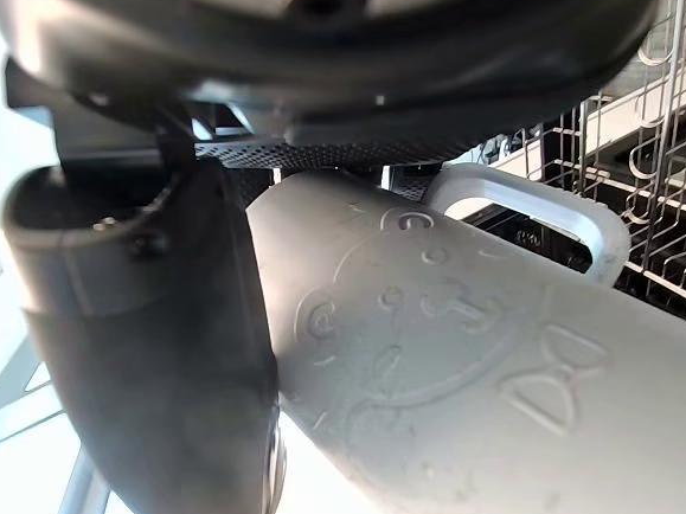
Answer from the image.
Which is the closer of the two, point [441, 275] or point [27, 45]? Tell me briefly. Of point [441, 275] and point [27, 45], the camera is closer to point [27, 45].
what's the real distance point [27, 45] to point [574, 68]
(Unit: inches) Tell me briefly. The actual distance between point [27, 45] and point [574, 68] is close to 3 inches.
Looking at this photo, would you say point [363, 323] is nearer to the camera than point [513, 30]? no
